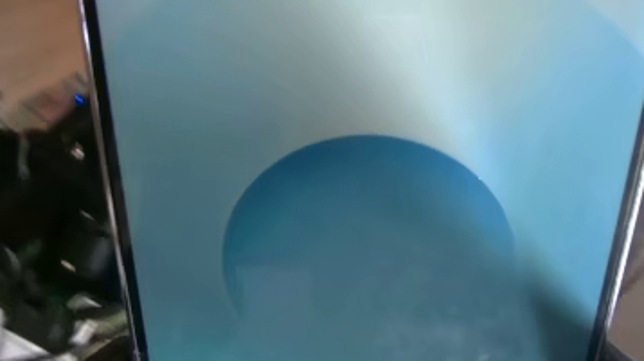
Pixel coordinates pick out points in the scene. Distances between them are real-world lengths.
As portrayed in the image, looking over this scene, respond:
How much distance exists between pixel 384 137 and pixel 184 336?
0.042m

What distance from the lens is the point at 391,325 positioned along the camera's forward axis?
8.4cm

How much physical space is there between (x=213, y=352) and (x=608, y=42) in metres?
0.068

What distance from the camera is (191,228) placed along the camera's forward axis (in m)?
0.080

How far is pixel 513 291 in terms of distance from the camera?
81 mm

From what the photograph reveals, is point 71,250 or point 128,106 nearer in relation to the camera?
point 128,106

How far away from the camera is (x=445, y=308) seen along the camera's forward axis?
3.25 inches

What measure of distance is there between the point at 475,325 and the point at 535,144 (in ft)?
0.093

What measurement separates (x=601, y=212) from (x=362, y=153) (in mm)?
33

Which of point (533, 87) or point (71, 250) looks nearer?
point (533, 87)

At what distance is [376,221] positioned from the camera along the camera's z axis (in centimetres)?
7.8

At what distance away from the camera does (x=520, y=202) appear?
0.247 feet

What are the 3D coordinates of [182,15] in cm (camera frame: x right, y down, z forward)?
(-1.6, -2.0, 7.0)

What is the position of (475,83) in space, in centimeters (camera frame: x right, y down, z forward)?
(1.9, -1.2, 7.0)

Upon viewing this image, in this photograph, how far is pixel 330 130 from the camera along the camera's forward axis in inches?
2.89

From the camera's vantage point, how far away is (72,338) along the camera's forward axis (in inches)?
18.87

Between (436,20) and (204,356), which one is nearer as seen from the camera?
(436,20)

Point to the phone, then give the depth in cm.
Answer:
[382,230], 7.9 cm
